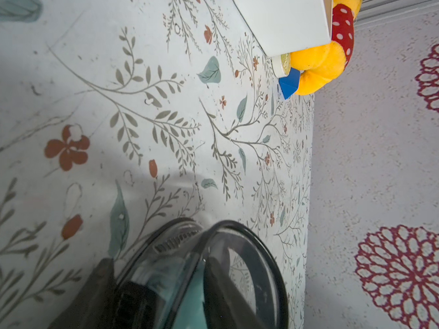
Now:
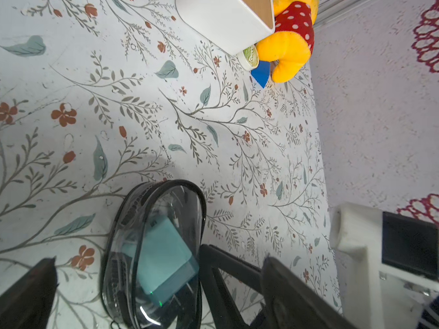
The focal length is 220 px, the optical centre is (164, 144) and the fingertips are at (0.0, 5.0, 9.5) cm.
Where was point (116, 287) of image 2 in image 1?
out of view
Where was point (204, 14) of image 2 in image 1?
out of view
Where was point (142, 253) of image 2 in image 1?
out of view
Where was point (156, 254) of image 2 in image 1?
out of view
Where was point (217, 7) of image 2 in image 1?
out of view
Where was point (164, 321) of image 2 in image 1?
out of view
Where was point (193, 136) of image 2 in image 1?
[226, 164]
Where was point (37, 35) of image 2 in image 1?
out of view
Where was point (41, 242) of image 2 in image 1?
out of view
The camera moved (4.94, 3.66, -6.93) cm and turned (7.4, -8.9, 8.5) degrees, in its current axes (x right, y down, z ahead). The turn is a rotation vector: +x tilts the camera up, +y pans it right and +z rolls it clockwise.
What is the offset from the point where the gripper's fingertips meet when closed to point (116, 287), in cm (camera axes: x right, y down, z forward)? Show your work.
Match in image 1: out of view, so can't triangulate
Estimated depth ≈ 13.9 cm
Right of the camera ≈ -3.0 cm
Down from the camera ≈ 8.5 cm
From the fingertips = (right, down, depth) − fingertips = (-3.0, 8.5, 13.9) − (0.0, 5.0, 9.5) = (-3.0, 3.5, 4.4) cm
Between the fingers? no
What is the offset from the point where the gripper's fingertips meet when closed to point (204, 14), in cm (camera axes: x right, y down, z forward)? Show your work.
Match in image 1: out of view, so can't triangulate
Estimated depth ≈ 25.5 cm
Right of the camera ≈ 4.6 cm
Down from the camera ≈ -14.2 cm
From the fingertips = (right, down, depth) − fingertips = (4.6, -14.2, 25.5) − (0.0, 5.0, 9.5) = (4.6, -19.2, 16.0) cm
Between the fingers? no
